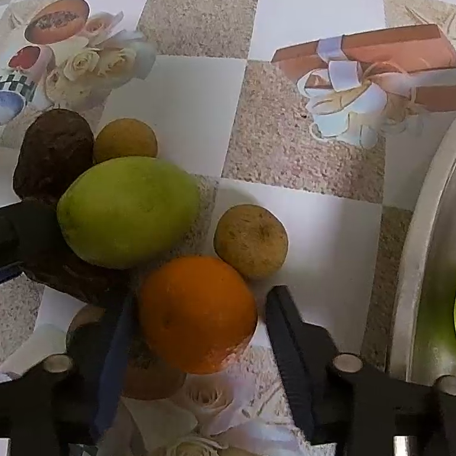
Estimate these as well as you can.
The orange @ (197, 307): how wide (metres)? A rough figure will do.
Approximately 0.04 meters
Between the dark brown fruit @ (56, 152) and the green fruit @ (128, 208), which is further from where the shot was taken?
The dark brown fruit
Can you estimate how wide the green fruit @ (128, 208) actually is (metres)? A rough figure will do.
Approximately 0.05 meters
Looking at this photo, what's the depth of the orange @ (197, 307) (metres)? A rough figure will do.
Approximately 0.10 meters
